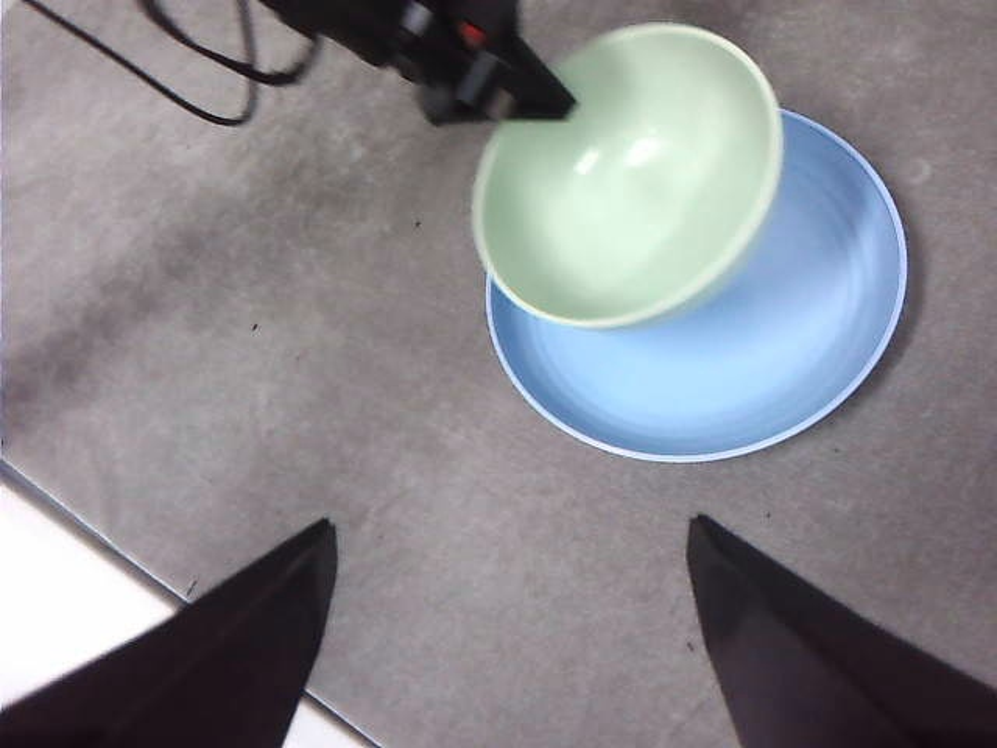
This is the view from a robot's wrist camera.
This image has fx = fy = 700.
Input: wrist camera: gripper needs up or down to point at the bowl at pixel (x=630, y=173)? Answer in a sentence.
Output: For the jaws to point directly at the bowl, the camera frame direction is up.
Input: Is the plate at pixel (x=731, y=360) positioned less than 10 centimetres from the arm's fingertips?
Output: No
Input: How far across, left or right, is the bowl from the jaws? Answer in a sentence.
Output: The off-center distance of the bowl from the gripper centerline is 5.9 centimetres to the right.
Input: Along the approach axis, how far is the bowl ahead of the jaws? Answer in a sentence.
Output: Projected onto the approach axis, the distance from the fingertips to the bowl comes to 25.7 centimetres.
